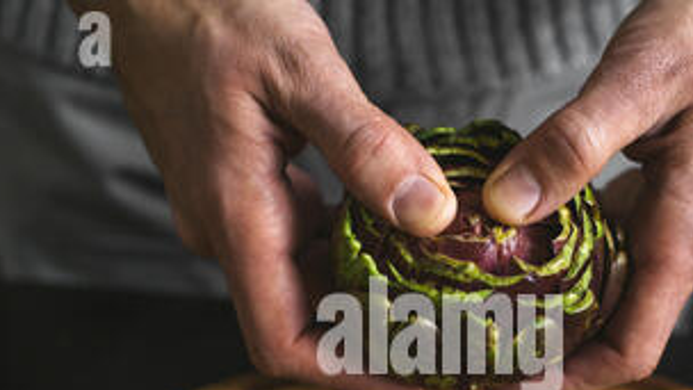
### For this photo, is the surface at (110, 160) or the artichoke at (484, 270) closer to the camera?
artichoke at (484, 270)

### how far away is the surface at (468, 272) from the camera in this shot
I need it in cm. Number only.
46

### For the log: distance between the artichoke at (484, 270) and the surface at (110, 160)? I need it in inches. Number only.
9

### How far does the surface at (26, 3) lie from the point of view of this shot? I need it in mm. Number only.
593

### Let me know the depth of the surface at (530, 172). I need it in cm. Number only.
46

